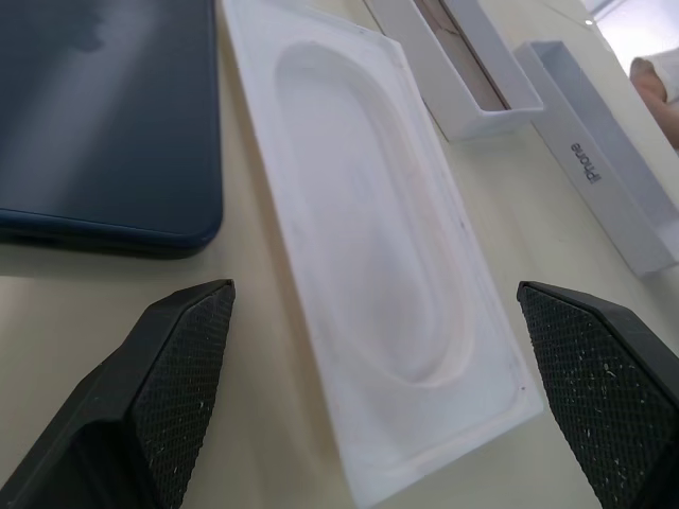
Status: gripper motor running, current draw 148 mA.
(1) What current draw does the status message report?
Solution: 148 mA
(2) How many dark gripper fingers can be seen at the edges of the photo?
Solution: Two
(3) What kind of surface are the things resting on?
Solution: A pale cream tabletop
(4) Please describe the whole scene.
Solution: A white rectangular tray with a long oval recess lies on a pale surface between two black textured gripper fingers. A dark blue, glossy device with rounded corners is at the upper left, and open white box parts, one printed with the word iPhone, are at the upper right. Part of a person's arm shows at the far right edge.
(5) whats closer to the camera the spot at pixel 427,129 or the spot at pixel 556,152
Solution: The spot at pixel 427,129.
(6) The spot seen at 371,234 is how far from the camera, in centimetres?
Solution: Approx. 14 cm.
